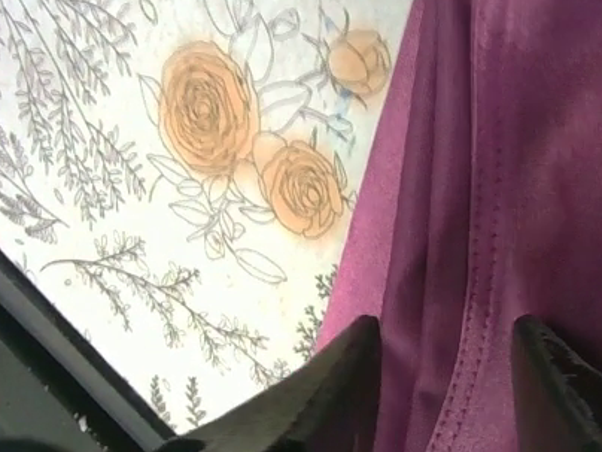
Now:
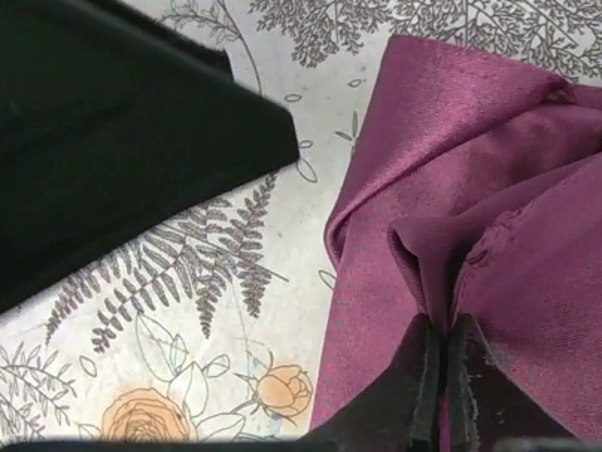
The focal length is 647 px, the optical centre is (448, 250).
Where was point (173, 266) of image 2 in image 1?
out of view
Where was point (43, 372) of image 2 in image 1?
[104, 11]
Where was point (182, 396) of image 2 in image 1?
[245, 55]
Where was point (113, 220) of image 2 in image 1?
moved
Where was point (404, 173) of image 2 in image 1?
out of view
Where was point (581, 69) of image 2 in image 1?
out of view
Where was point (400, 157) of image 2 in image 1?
out of view
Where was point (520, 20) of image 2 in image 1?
out of view
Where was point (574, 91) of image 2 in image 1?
out of view
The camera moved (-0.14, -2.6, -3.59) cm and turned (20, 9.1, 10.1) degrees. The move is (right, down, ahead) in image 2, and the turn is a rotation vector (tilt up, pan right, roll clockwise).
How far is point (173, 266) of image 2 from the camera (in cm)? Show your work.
In image 1: out of view, so can't triangulate
Estimated depth ≈ 21.2 cm
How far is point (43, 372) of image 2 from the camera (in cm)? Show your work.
In image 1: (104, 11)
Lens distortion: small
With the camera's turn undone = (104, 11) rotated by (-20, -9.1, -10.1) degrees = (-39, 310)
Shift in x = -39 - 43 = -82 px
Pixels from centre = -39 - 448 = -487 px
Depth = (focal length × move right - pixels from centre × move ahead) / shift = (647 × (-0.14) - (-487) × (-3.59)) / (-82) = (-90.58 - 1748.33) / (-82) = -1838.91 / (-82) = 22.4 cm
